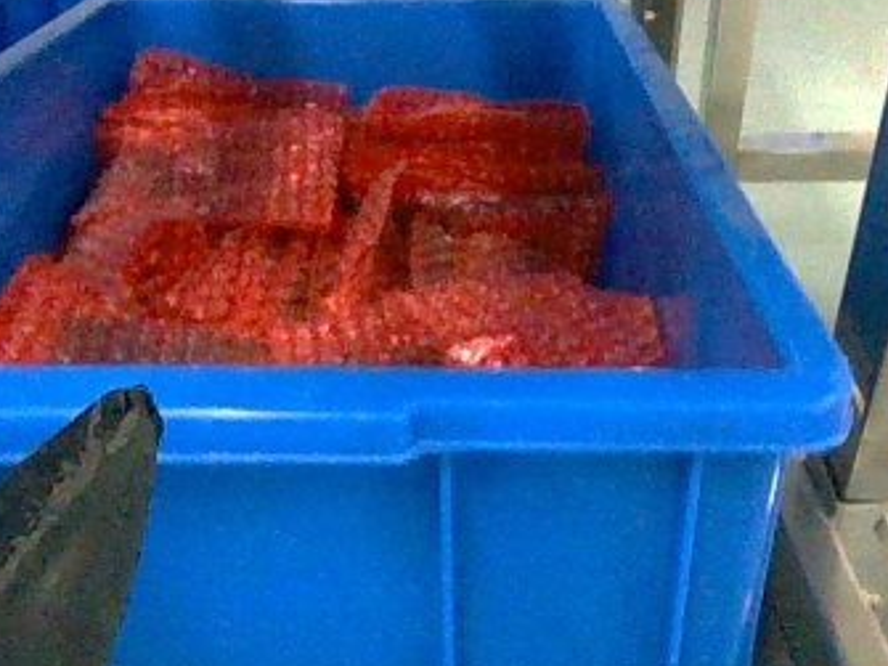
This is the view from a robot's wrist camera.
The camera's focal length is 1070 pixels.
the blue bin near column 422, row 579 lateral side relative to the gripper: left
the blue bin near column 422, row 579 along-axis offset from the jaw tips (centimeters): 12.5
